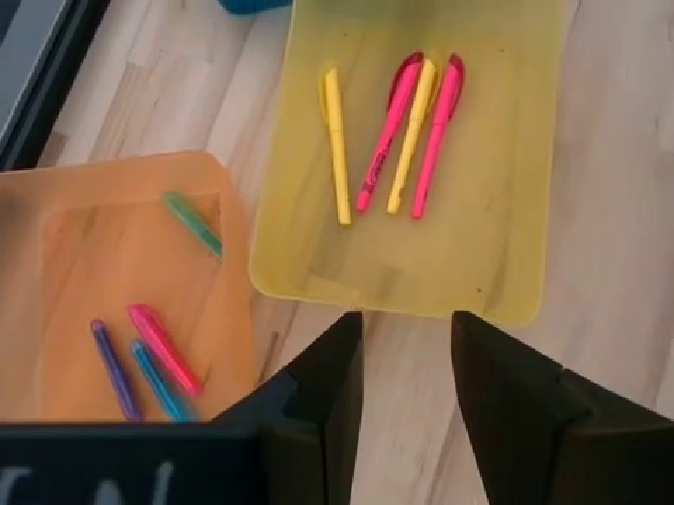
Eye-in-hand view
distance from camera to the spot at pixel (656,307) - 32.5 centimeters
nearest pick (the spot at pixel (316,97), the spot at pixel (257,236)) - the spot at pixel (257,236)
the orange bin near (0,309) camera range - 35.2 centimeters
